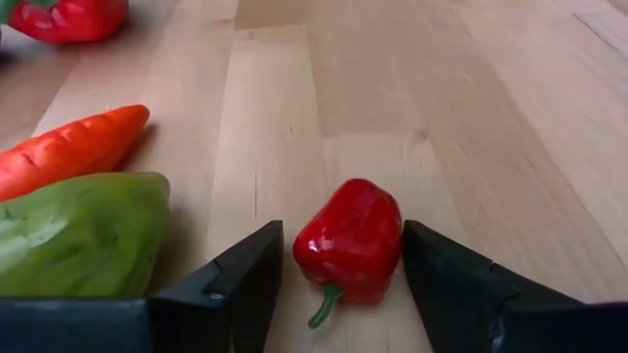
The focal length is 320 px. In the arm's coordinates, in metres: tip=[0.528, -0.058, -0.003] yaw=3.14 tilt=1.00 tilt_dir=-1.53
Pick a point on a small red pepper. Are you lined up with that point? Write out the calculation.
Small red pepper: pixel (348, 238)
Going straight down, the gripper lands at: (346, 234)
Error right in the image ~ 0.000 m
Error up in the image ~ -0.010 m
Image right, in the arm's axes = (cos(yaw), sin(yaw)) = (cos(3.14), sin(3.14)) = (-1.000, 0.002)
Image up, in the arm's axes = (-sin(yaw), cos(yaw)) = (-0.002, -1.000)
Move = error right * image right + error up * image up = 0.000 * (-1.000, 0.002) + (-0.010) * (-0.002, -1.000) = (0.000, 0.010) m
New position = tip + move = (0.528, -0.058) + (0.000, 0.010) = (0.528, -0.048) m
Distance to move = sqrt(0.000**2 + 0.010**2) = 0.010 m
Lined up (within 0.02 m)? 0.010 < 0.02, so yes
